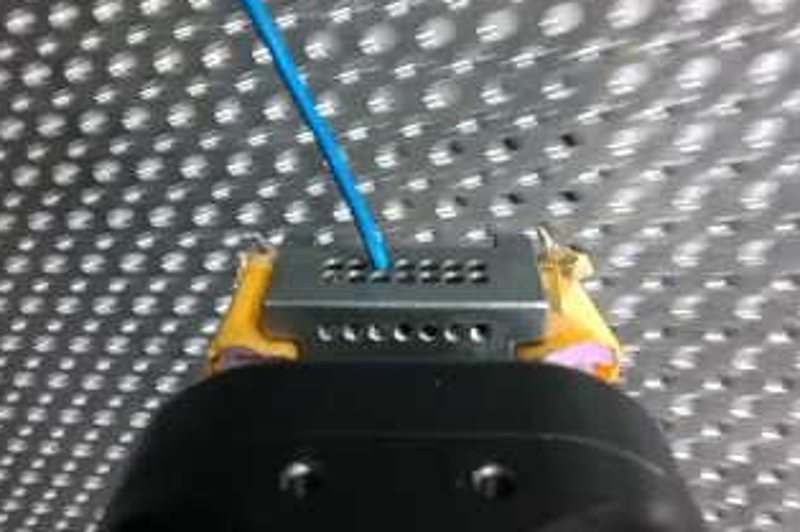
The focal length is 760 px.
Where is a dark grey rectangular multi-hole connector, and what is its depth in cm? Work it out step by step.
Pixel: (454, 306)
Opposite edges: (266, 296), (543, 296)
Span in pixels = 543 - 266 = 277 px
True span ≈ 4.1 cm
Distance from the camera = focal length * true span / span in pixels = 760 * 4.1 / 277 = 11.2 cm
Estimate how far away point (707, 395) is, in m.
0.28
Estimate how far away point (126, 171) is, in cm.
30.6
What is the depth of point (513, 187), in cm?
26.4
